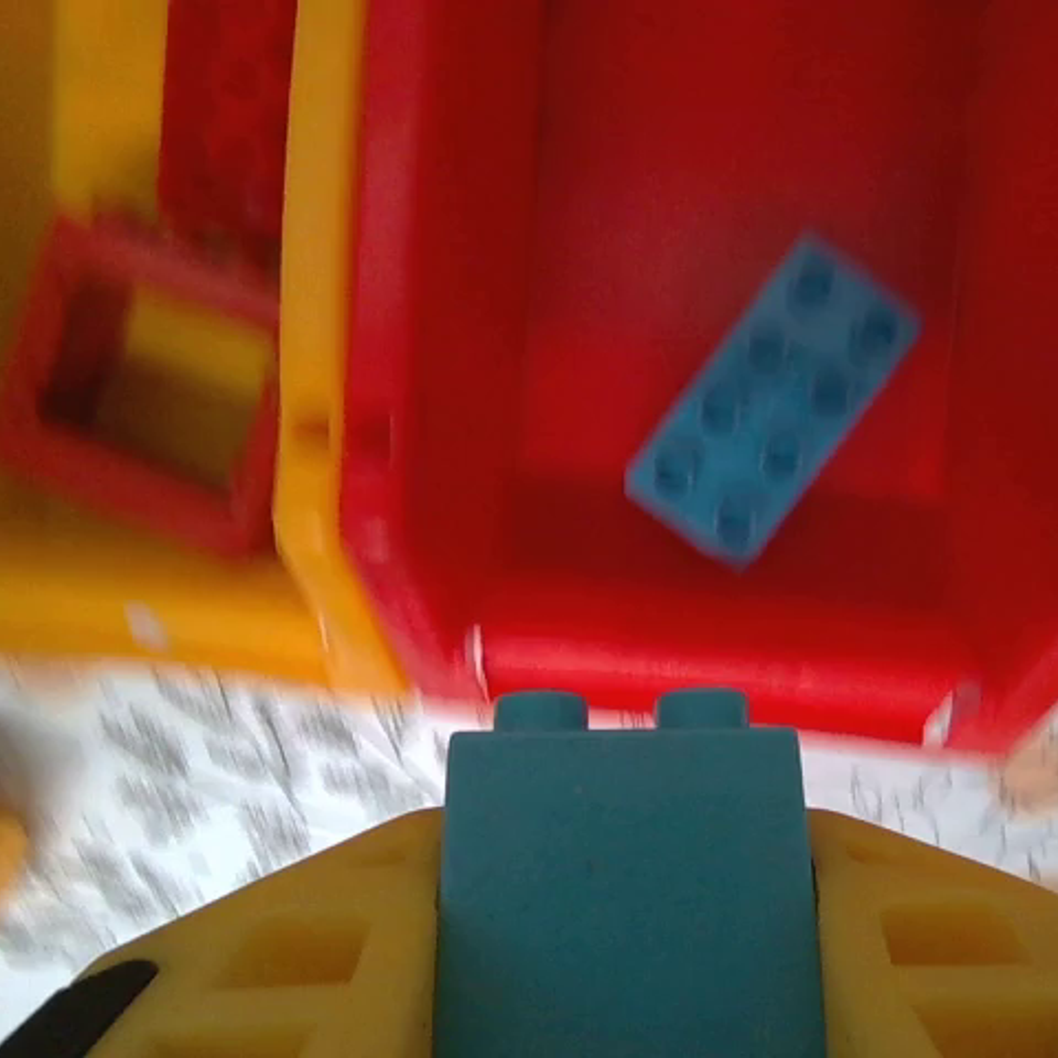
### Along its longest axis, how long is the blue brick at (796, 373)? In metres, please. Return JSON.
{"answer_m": 0.065}

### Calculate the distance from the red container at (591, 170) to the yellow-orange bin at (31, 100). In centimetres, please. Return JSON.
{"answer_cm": 13.3}

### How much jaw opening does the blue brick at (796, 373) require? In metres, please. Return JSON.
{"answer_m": 0.032}

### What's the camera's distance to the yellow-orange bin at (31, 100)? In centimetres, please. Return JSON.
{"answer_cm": 20.0}

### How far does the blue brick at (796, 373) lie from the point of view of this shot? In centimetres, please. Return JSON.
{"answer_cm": 17.9}

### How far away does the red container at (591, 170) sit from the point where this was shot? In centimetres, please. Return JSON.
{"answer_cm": 19.8}

